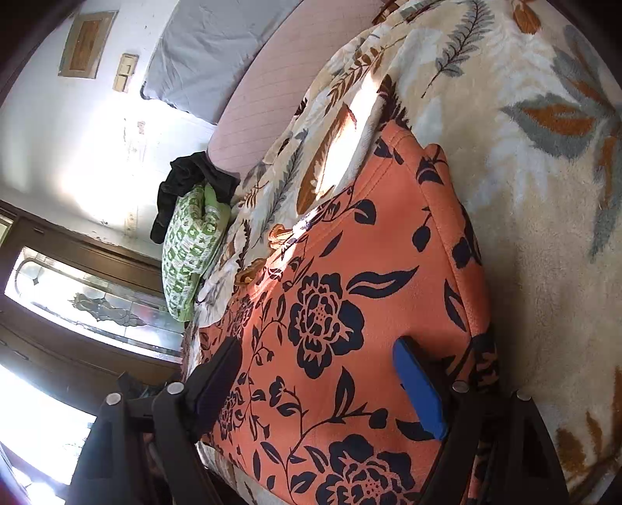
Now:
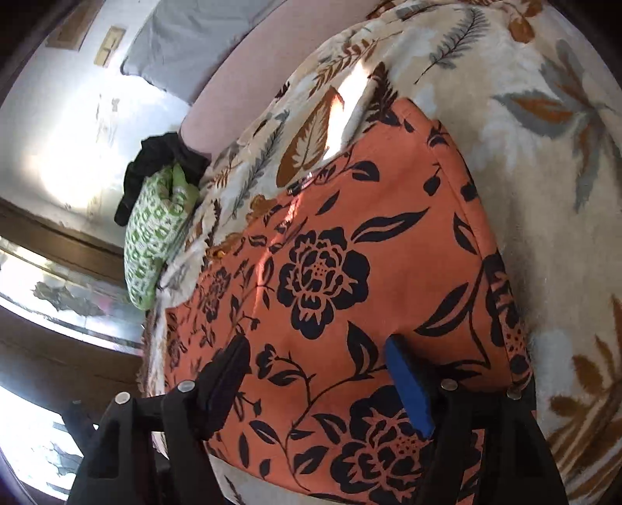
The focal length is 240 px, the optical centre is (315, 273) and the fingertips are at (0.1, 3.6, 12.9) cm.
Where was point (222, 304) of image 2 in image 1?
[246, 332]
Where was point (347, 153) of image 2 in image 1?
[349, 189]
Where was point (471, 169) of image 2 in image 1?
[472, 210]
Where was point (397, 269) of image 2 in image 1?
[385, 328]
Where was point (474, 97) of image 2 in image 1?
[481, 111]
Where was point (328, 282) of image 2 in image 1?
[327, 328]
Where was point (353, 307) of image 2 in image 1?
[348, 353]
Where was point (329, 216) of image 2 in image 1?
[331, 260]
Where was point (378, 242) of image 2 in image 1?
[371, 298]
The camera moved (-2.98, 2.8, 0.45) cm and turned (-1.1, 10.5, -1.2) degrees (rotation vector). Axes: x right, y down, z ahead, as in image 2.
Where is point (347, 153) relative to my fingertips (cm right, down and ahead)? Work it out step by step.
Same point in image 1: (349, 189)
Lens distortion: small
Without the rotation = (349, 189) rotated by (1.1, -10.5, 1.2) degrees = (307, 185)
Shift in x = 307 - 347 = -40 px
Pixels from centre = 307 - 315 = -8 px
Depth = (focal length * move right - pixels from centre * move ahead) / shift = (240 * (-2.98) - (-8) * 0.45) / (-40) = (-715.2 - (-3.6)) / (-40) = -711.6 / (-40) = 17.8 cm
Right of the camera ≈ 2.6 cm
Down from the camera ≈ -9.9 cm
From the fingertips = (right, down, depth) - fingertips = (2.6, -9.9, 17.8) - (0.1, 3.6, 12.9) = (2.5, -13.5, 4.9) cm
Between the fingers? no
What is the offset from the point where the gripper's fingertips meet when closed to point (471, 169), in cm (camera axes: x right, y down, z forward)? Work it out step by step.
Same point in image 1: (472, 210)
Lens distortion: too large to triangulate
Depth ≈ 11.7 cm
Right of the camera ≈ 9.8 cm
Down from the camera ≈ -6.6 cm
From the fingertips = (right, down, depth) - fingertips = (9.8, -6.6, 11.7) - (0.1, 3.6, 12.9) = (9.7, -10.2, -1.2) cm
Between the fingers? no
